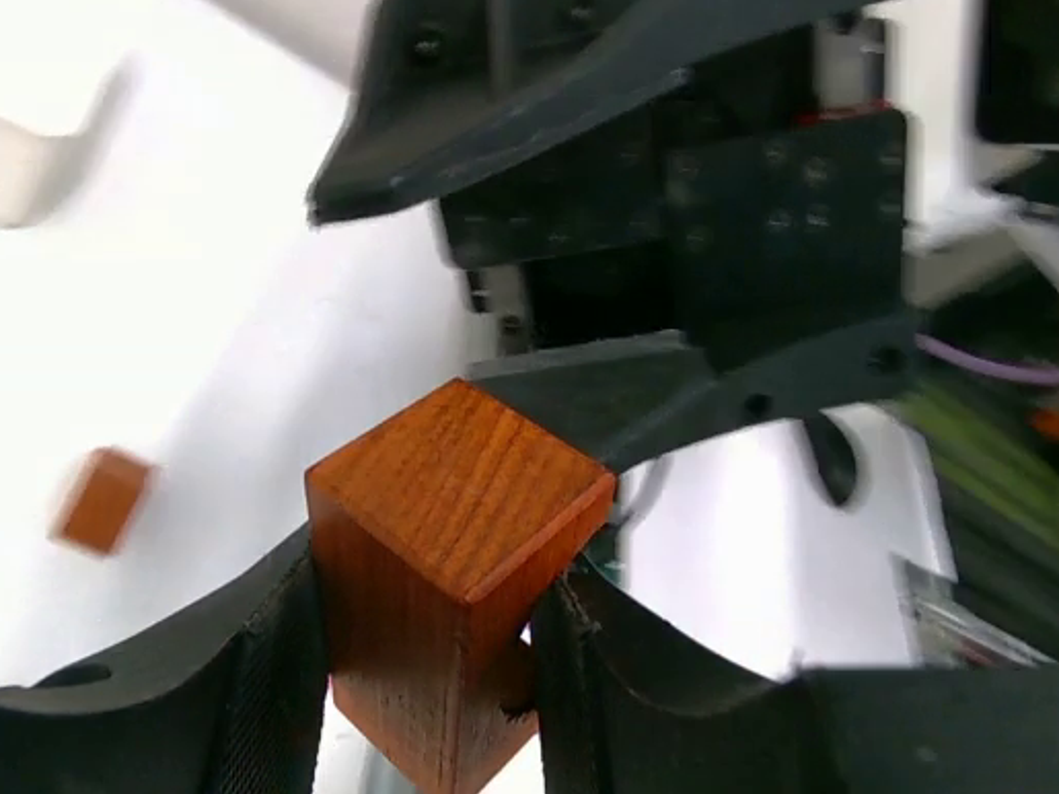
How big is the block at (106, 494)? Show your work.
Real span ≈ 5.2 cm
Edge pixels: (81, 545), (127, 453)
Span in the image = √((127 - 81)² + (545 - 453)²) = 103 px
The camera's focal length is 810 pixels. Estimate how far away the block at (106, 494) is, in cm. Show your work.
Distance = focal length · real span / span in the image = 810 · 5.2 / 103 = 40.9 cm
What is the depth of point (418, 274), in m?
0.642
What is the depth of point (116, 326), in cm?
47.4
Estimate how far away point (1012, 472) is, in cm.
338.0
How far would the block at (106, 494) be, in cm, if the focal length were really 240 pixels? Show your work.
Distance = focal length · real span / span in the image = 240 · 5.2 / 103 = 12.1 cm
